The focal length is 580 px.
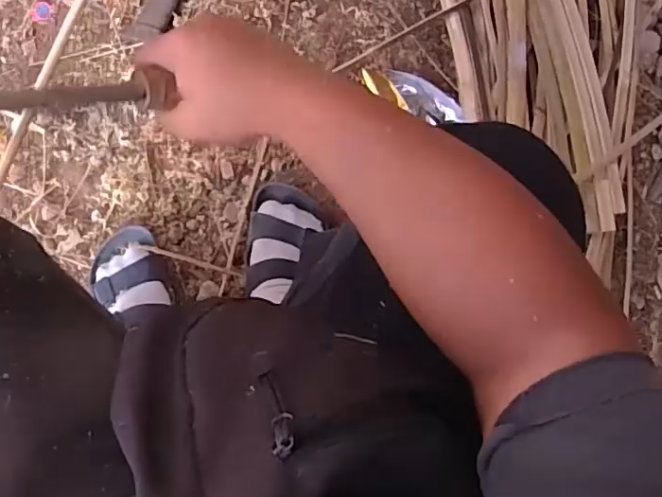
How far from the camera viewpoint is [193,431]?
26.7 centimetres

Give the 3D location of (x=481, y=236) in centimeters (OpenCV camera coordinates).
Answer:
(8.1, -0.6, 30.0)

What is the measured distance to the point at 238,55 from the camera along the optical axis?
0.36m

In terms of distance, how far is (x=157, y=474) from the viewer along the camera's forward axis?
0.24 meters

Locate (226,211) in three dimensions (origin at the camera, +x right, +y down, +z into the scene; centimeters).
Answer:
(-14.0, -4.9, 77.3)

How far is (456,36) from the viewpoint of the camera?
0.80m

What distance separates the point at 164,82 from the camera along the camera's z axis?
0.37m

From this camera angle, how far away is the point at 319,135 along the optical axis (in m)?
0.36

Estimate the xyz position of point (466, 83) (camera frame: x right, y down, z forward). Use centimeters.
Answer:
(20.5, -22.3, 78.8)

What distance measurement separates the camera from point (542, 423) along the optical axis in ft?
0.83

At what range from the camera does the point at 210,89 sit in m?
0.37

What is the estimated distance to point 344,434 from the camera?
252 millimetres
